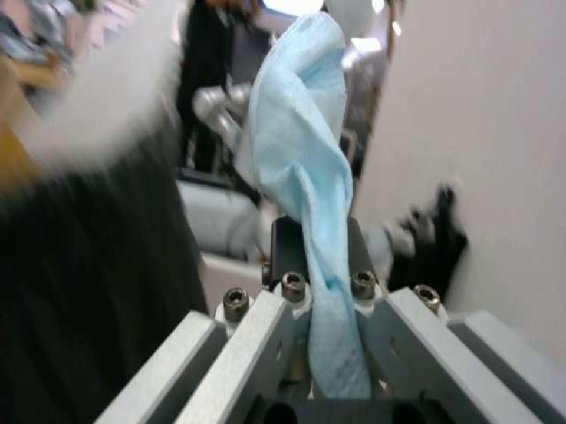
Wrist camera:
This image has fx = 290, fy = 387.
- Point [204, 221] — depth? Round it.
- 34 in.
- what is distance between point [427, 240] and point [219, 216]
Round it.
- 27 in.
- Which lies at the greater depth: point [427, 240] or point [553, 353]?
- Point [427, 240].
- How much distance separates the camera from point [245, 223]? Round it.
- 34 in.
- What is the distance between the camera and point [206, 219]? Round it.
- 33 in.
- Are the camera and point [219, 216] less than 10 in apart?
- No.
- From point [553, 353], how far is point [245, 223]? Round it.
- 31 in.
